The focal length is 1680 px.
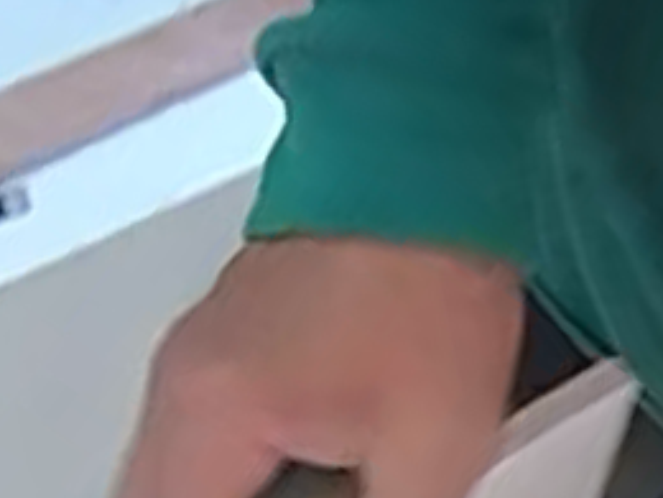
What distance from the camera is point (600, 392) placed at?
0.534 m

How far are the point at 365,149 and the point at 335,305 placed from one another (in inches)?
1.62

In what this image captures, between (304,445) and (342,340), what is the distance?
0.025m

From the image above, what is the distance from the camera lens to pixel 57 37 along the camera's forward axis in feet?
5.118

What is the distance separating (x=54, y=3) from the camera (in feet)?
5.194

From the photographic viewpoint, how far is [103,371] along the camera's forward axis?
53.20 inches

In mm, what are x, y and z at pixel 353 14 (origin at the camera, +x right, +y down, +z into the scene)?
(5, -54, 393)

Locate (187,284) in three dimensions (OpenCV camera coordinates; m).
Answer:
(-0.119, 0.030, 1.403)

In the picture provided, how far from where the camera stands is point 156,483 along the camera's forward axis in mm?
377

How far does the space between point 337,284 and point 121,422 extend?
973 millimetres

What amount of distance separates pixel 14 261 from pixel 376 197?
1049 millimetres

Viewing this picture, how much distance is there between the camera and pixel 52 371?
133.6 centimetres

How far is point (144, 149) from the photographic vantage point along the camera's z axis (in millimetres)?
1460

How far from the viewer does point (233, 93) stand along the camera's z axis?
1.473m

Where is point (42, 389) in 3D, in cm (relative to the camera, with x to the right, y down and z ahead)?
(-22.8, 11.1, 133.6)

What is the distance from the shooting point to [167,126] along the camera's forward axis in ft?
4.829
